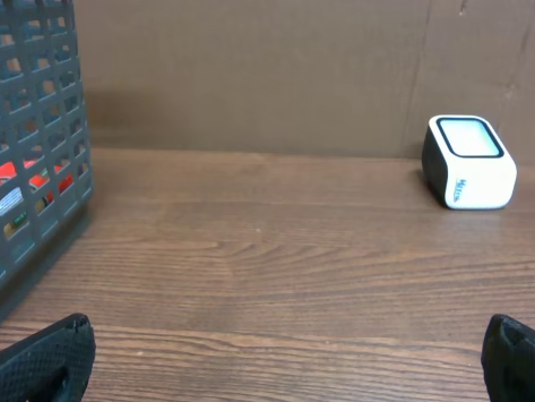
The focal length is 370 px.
I need to move sideways to line up with the grey basket located at (1, 90), and the move is 199 millimeters left.
The approach depth from the fingertips to the grey basket located at (1, 90) is about 196 millimeters.
